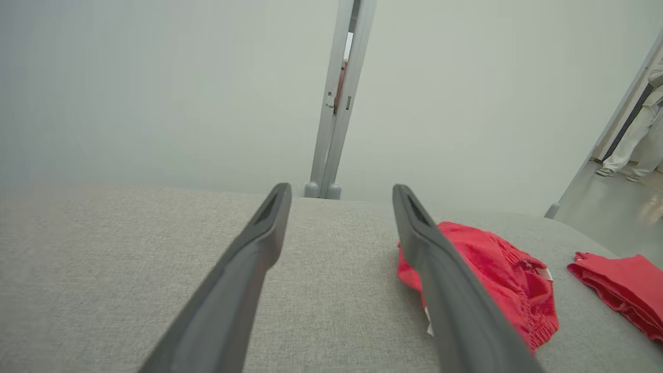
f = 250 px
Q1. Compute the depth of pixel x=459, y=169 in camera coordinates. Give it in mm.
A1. Looks like 827 mm.

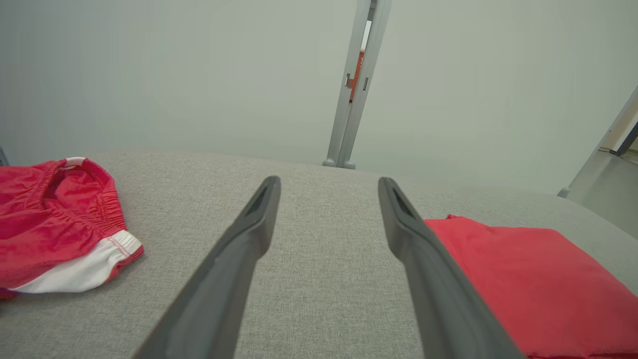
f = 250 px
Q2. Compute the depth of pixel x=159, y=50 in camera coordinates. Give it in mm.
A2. Looks like 592 mm.

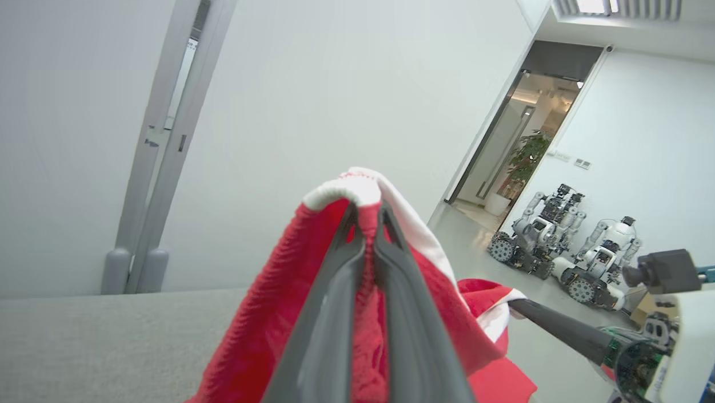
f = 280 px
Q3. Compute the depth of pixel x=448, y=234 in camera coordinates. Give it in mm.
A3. Looks like 3111 mm.

